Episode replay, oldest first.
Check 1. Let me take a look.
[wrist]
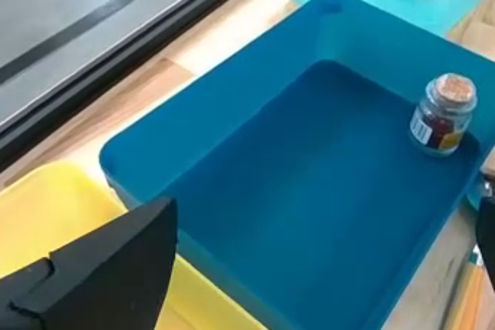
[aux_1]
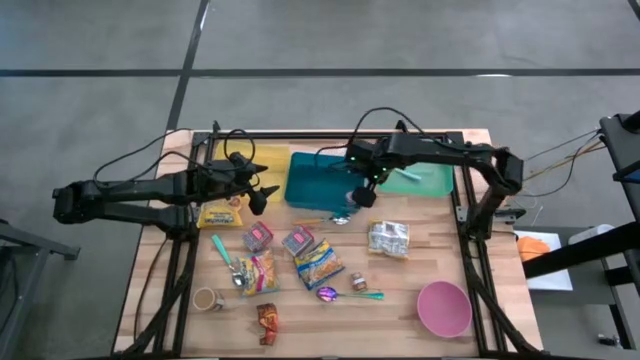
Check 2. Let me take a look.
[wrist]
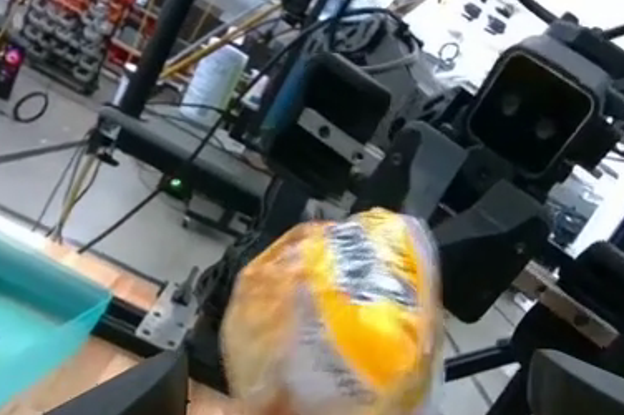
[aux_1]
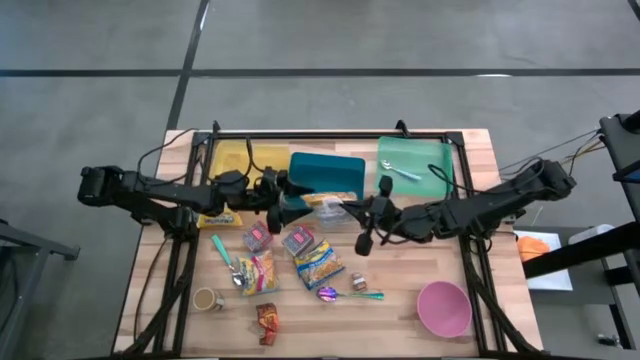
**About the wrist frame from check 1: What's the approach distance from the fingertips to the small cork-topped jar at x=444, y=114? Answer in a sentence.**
Ignoring sideways offset, the small cork-topped jar at x=444, y=114 is ahead of the fingertips along the gripper's pointing direction by 23.5 cm.

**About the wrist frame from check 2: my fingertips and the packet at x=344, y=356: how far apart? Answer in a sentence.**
Measured at the fingertips, my distance to the packet at x=344, y=356 is 1.1 cm.

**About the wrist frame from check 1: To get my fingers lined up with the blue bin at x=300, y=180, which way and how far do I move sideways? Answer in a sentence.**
Laterally, the blue bin at x=300, y=180 lies away from the gripper tips by 0.3 cm left.

